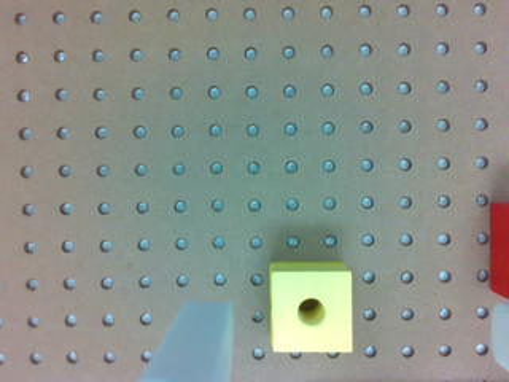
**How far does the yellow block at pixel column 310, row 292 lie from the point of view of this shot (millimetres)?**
300 millimetres

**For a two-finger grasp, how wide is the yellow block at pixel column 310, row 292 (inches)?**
1.9 inches

